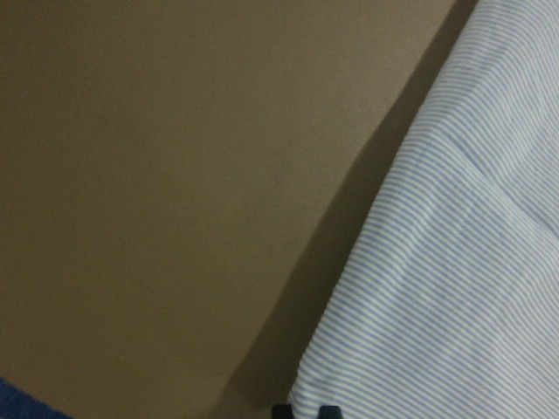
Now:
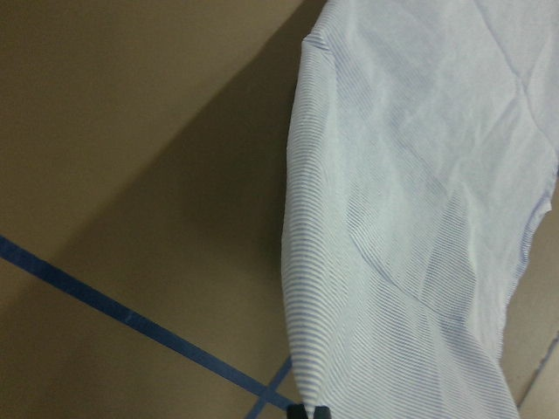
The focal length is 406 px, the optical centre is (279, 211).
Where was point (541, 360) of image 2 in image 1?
out of view
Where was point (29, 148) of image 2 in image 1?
[62, 234]
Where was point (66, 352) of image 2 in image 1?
out of view
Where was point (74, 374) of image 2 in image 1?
out of view
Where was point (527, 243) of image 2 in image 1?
out of view
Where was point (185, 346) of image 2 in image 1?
out of view
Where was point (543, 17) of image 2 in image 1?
out of view
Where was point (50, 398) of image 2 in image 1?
out of view
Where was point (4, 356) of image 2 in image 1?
out of view
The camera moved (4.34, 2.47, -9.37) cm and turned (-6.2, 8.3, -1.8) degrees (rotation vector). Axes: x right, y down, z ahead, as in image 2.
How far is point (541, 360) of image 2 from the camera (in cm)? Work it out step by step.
Same point in image 1: out of view, so can't triangulate
Estimated depth ≈ 52.8 cm
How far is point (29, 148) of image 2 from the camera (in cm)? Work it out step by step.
Same point in image 1: (62, 234)
Lens distortion: small
Corrected for the turn = (62, 234) rotated by (6.2, -8.3, 1.8) degrees = (-21, 182)
Parallax in x = -21 - 29 = -50 px
Pixels from centre = -21 - 279 = -300 px
Depth = (focal length * move right - pixels from centre * move ahead) / parallax = (406 * 4.34 - (-300) * (-9.37)) / (-50) = (1762.04 - 2811) / (-50) = -1048.96 / (-50) = 21.0 cm
